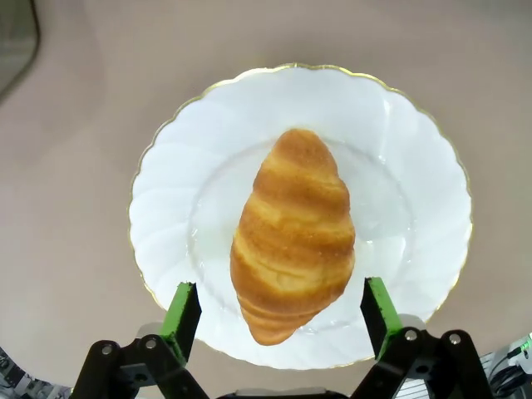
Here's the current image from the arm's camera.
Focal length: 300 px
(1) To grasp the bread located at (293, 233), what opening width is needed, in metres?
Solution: 0.063m.
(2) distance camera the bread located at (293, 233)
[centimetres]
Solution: 13.8cm.
